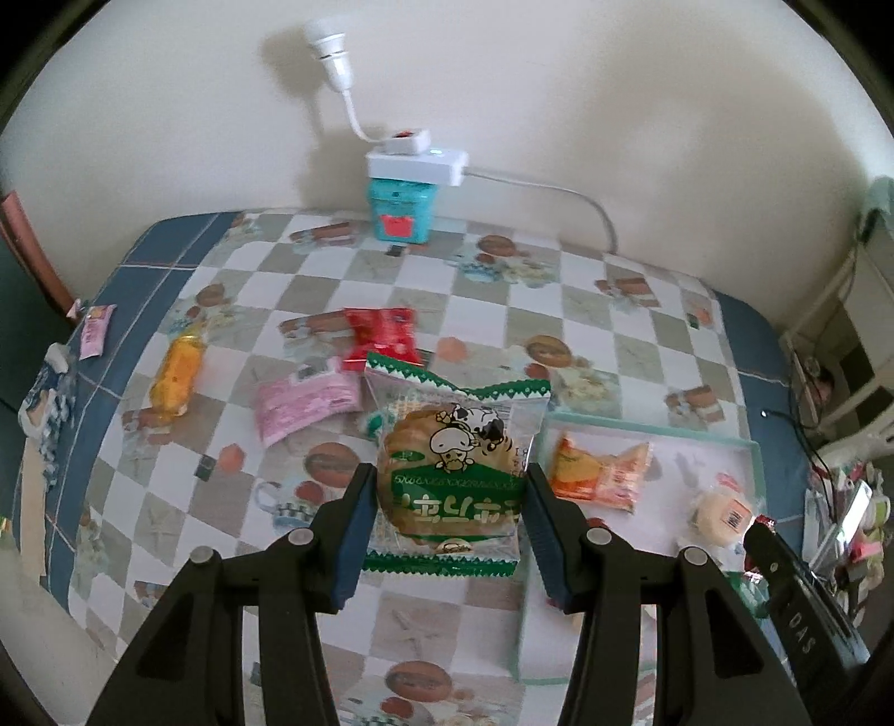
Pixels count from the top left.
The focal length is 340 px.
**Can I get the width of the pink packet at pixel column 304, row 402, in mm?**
43 mm

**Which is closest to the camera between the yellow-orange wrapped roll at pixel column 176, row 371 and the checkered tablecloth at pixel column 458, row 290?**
the yellow-orange wrapped roll

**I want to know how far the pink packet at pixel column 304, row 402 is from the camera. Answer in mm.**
271 mm

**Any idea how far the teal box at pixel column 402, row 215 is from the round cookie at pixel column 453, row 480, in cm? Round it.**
37 cm

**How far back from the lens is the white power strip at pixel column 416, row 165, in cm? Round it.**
33 cm

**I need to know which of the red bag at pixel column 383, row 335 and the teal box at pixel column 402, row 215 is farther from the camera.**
the teal box

